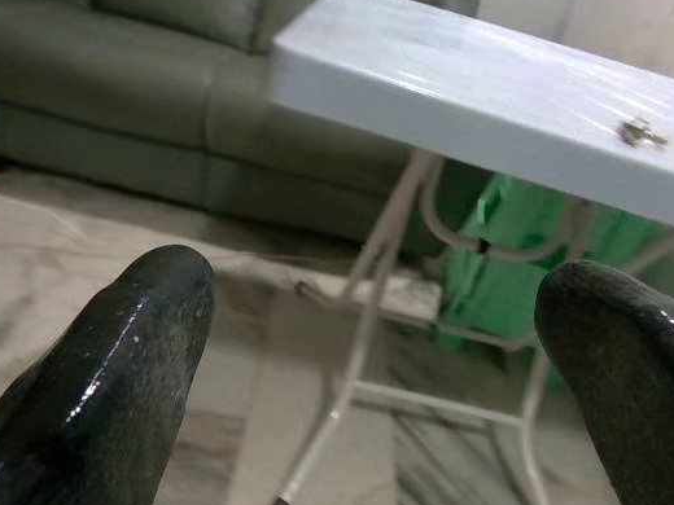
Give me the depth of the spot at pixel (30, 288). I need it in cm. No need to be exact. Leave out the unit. 111
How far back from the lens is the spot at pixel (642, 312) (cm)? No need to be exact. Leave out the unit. 8
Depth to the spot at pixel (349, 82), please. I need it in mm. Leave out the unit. 400
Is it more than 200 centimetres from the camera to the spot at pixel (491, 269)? No
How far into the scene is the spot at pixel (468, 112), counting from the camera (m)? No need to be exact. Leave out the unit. 0.40
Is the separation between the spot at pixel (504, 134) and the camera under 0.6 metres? Yes
